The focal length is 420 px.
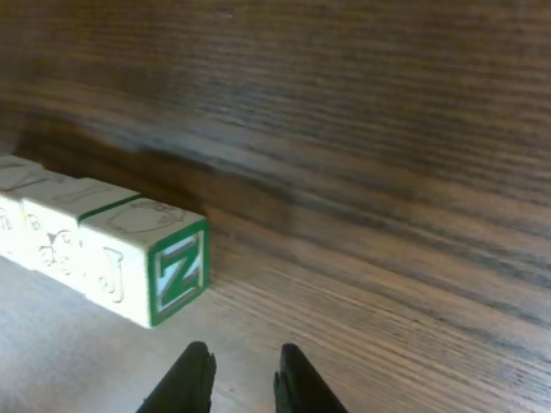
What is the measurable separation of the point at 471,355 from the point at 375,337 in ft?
0.081

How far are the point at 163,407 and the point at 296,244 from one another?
0.071m

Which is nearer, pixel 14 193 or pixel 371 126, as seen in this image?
pixel 371 126

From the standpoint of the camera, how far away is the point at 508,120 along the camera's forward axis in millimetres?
92

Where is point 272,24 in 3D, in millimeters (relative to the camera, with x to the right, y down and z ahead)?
(-1, -48, 110)

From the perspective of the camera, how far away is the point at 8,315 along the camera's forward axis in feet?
0.789

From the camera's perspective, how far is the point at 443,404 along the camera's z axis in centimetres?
11.8

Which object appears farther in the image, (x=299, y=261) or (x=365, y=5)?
(x=299, y=261)

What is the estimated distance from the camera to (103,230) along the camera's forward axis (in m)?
0.122

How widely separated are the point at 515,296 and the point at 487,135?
38 mm

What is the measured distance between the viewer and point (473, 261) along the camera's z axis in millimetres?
103

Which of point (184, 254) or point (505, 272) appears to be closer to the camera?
point (505, 272)

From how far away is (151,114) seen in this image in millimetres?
139

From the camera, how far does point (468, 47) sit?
92 millimetres

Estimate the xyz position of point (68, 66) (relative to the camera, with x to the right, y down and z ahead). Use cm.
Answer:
(-7.9, -5.3, 15.2)

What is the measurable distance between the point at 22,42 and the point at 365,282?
16.2cm

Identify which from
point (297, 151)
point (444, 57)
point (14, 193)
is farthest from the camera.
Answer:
point (14, 193)

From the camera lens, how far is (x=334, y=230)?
11.9 cm

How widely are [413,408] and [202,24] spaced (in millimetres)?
128

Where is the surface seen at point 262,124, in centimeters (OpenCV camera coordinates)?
(-0.4, -2.4, 12.0)

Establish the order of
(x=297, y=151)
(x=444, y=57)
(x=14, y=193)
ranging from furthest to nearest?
(x=14, y=193) → (x=297, y=151) → (x=444, y=57)

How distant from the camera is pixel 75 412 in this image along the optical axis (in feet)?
0.765

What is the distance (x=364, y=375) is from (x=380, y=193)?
58 mm
